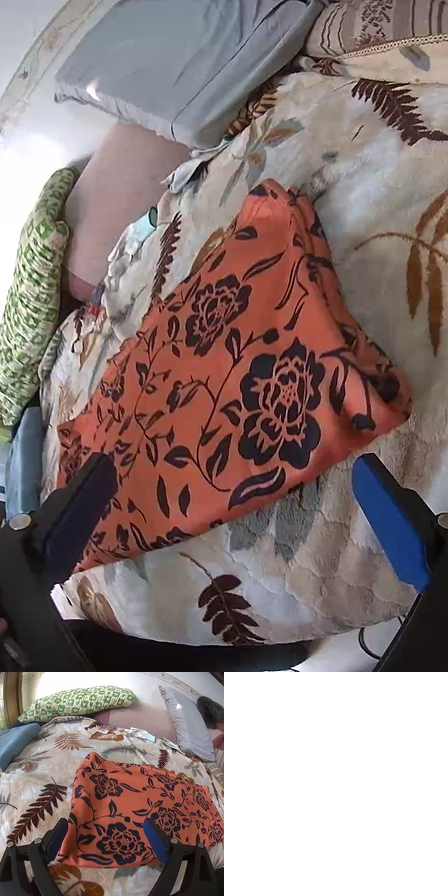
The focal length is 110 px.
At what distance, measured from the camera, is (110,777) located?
24.4cm

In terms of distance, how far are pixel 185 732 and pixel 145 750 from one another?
12.26 inches

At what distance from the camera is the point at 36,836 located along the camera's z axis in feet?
0.451

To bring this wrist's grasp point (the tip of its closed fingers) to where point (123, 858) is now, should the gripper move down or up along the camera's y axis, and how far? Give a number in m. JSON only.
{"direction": "down", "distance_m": 0.067}

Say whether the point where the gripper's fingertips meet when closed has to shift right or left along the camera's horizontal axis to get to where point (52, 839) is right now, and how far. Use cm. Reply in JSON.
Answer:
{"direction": "left", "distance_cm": 3.9}

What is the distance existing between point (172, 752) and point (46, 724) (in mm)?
713

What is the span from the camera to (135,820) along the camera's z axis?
17.9cm

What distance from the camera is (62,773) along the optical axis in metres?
0.256

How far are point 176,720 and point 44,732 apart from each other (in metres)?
0.750

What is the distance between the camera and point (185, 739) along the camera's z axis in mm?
445

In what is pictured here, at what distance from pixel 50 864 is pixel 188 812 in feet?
1.050

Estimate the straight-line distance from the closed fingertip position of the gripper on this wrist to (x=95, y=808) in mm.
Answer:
60

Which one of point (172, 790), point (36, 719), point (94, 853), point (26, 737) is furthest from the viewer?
point (36, 719)

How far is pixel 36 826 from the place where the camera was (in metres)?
0.151

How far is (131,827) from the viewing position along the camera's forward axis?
0.168 meters

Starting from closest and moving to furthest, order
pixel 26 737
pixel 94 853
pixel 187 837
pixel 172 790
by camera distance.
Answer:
1. pixel 94 853
2. pixel 187 837
3. pixel 172 790
4. pixel 26 737

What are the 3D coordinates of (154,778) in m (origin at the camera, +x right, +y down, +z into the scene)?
(0.113, -0.015, 0.262)

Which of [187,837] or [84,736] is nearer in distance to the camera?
[187,837]

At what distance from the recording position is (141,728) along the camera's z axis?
1.776ft

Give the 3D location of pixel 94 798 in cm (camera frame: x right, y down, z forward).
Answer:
(-3.3, 2.8, 19.5)

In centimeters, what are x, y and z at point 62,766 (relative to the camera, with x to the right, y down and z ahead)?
(-13.9, -5.1, 27.3)

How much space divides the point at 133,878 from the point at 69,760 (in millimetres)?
337

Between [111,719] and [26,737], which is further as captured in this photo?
[111,719]

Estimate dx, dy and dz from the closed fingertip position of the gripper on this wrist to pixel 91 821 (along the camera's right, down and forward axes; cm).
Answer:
(-2.4, 1.8, 3.6)

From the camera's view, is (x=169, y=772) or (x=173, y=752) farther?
(x=173, y=752)

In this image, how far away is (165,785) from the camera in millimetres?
254

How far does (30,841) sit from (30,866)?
0.050 m
